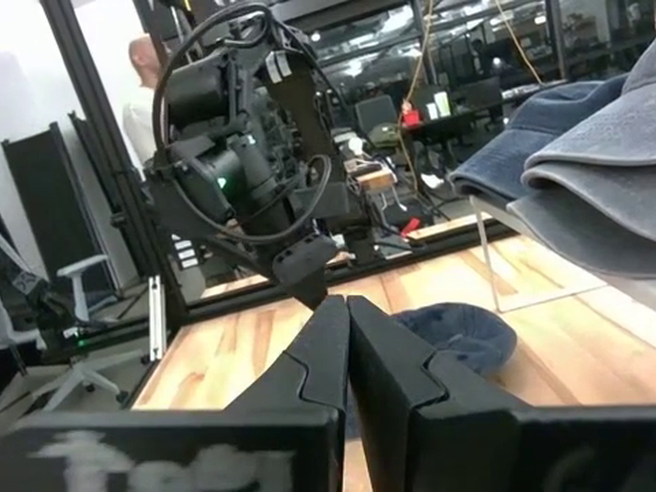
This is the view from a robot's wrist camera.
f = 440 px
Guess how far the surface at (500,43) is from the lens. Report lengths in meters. Roughly 4.160 m from the viewpoint.
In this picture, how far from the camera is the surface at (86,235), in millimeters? Roughly 3391 mm from the viewpoint.
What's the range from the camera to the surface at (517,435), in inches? Maybe 1.5 in.
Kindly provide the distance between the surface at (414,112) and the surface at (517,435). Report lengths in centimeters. 452.4 cm or so.
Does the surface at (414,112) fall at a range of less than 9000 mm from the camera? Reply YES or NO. YES
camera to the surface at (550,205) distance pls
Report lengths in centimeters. Roughly 29.6 cm from the viewpoint.
